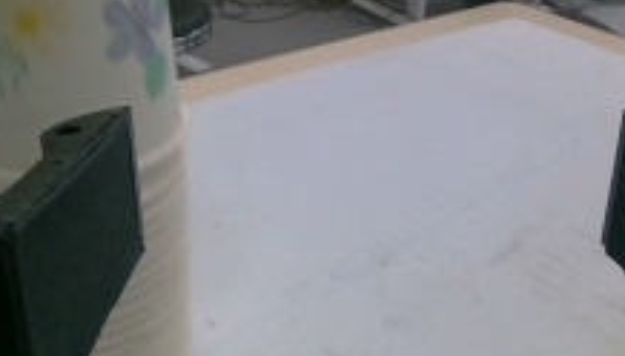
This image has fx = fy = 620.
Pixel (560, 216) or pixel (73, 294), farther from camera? Pixel (560, 216)
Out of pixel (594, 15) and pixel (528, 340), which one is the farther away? Pixel (594, 15)
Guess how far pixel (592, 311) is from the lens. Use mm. 305 mm
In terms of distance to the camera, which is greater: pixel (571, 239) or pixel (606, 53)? Pixel (606, 53)
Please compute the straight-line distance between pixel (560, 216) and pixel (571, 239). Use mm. 20 mm
